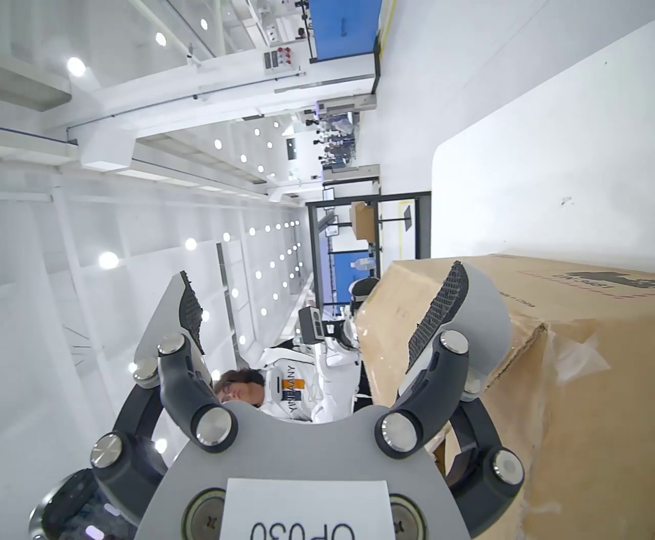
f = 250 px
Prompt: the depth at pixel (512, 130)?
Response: Roughly 28.3 cm.

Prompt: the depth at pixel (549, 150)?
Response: Roughly 23.5 cm.

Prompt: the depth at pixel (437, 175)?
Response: Roughly 53.9 cm.

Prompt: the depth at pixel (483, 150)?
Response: Roughly 35.2 cm.

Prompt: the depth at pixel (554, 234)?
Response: Roughly 24.3 cm.

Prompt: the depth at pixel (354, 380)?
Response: Roughly 58.6 cm.

